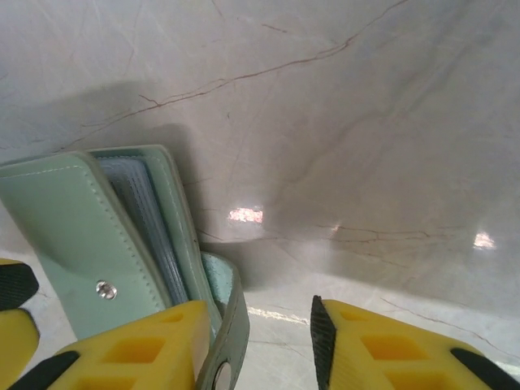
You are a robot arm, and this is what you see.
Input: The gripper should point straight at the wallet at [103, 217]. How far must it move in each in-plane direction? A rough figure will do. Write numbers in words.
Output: left by five centimetres, up by two centimetres
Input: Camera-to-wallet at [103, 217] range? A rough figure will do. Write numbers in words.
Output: ten centimetres
